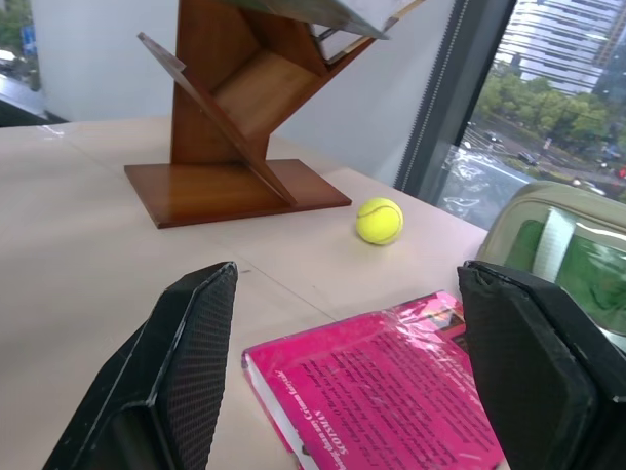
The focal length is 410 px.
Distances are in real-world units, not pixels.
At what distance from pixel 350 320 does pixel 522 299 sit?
27.9 cm

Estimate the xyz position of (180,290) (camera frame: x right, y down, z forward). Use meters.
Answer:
(-0.027, 0.011, 0.081)

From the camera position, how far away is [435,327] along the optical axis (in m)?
0.357

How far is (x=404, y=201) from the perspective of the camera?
69.7 cm

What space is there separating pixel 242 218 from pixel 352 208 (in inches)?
6.95

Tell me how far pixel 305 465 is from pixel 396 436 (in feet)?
0.198

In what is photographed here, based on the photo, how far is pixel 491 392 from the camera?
83 millimetres

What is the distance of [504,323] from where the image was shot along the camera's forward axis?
0.077m

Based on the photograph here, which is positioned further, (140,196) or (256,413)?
(140,196)

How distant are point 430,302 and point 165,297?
13.64 inches

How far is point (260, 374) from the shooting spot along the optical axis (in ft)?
0.930

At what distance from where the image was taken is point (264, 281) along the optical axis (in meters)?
0.410

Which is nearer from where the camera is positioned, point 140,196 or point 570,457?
point 570,457

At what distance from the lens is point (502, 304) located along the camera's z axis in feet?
0.258

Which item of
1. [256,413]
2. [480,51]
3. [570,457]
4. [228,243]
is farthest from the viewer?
[480,51]

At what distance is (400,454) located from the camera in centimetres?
24.6

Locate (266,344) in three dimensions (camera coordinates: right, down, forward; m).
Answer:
(-0.035, 0.082, 0.305)

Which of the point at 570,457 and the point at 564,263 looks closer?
the point at 570,457

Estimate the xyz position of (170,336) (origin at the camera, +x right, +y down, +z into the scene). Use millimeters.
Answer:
(-24, 17, 68)

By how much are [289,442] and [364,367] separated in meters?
0.077

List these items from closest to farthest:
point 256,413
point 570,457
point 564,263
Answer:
point 570,457 → point 256,413 → point 564,263

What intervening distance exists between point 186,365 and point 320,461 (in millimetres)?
202

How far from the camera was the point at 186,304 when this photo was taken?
0.251 ft
